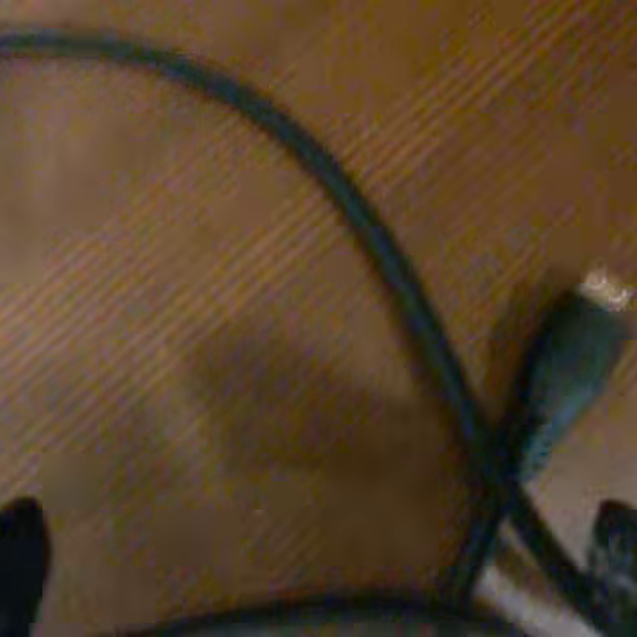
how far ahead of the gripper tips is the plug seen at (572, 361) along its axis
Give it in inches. Roughly 1.5 inches ahead of the tips.
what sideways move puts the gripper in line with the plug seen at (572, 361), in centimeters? 5.4 centimeters right.
